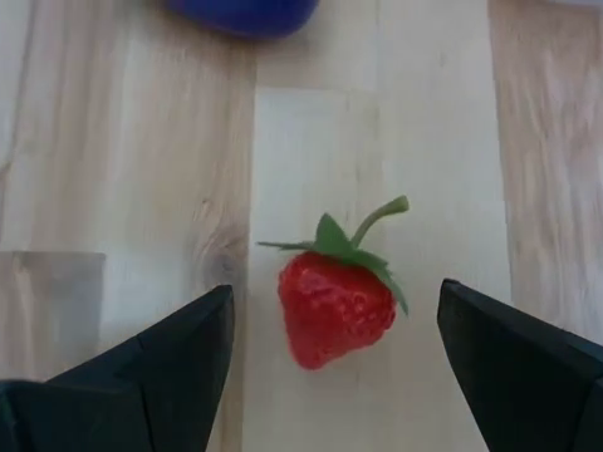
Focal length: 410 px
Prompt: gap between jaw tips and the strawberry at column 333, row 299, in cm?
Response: 1.1 cm

